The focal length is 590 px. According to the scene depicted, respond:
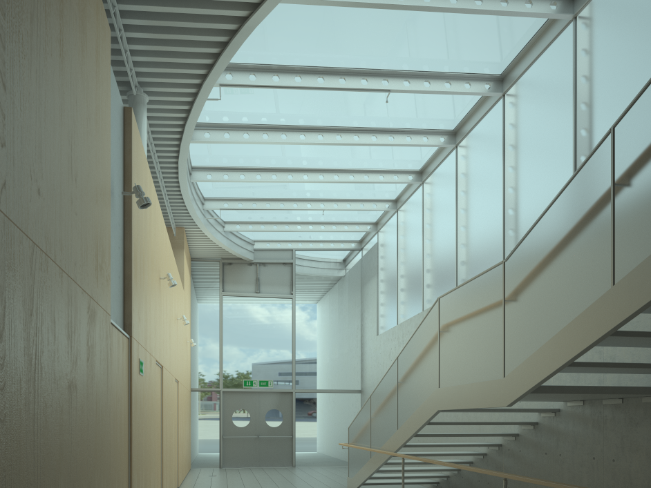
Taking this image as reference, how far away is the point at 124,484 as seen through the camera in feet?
15.4

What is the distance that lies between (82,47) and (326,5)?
12.5ft

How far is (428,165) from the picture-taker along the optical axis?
480 inches

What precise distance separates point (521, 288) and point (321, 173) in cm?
775

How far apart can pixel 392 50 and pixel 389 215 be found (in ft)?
21.3

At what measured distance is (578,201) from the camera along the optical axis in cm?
421

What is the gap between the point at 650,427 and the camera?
16.9 ft

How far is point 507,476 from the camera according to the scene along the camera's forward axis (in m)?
4.29

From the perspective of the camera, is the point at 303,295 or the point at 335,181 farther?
the point at 303,295

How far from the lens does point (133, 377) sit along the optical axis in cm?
528

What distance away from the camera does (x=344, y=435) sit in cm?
1578

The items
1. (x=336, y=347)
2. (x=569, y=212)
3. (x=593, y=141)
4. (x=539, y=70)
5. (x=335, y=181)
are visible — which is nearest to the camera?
(x=569, y=212)

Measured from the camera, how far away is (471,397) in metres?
5.41

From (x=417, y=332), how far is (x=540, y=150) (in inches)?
111

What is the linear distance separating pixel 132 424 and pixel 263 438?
1094cm

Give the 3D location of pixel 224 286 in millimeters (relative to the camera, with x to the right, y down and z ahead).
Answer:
(-2761, 1153, 16433)

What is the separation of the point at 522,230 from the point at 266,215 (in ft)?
25.2

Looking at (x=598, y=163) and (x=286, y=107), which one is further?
(x=286, y=107)

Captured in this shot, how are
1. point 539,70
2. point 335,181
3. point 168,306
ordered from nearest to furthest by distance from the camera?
point 539,70
point 168,306
point 335,181

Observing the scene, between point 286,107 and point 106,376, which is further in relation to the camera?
point 286,107

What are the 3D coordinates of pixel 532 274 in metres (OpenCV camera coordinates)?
(1.61, 0.23, 4.66)

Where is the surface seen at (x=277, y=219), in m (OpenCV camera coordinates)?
(-1.16, -0.55, 15.08)

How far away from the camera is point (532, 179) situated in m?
8.12
